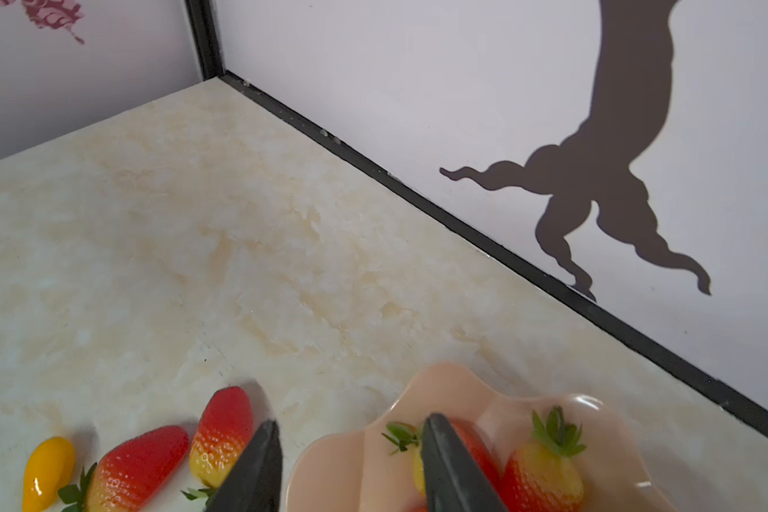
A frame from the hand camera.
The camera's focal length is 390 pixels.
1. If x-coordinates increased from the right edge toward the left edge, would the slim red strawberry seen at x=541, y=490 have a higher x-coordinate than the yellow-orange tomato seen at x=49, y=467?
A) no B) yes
A
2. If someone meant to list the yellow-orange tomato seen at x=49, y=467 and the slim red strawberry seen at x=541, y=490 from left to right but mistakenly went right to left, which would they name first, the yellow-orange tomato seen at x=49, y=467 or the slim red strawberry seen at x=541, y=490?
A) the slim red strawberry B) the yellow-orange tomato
A
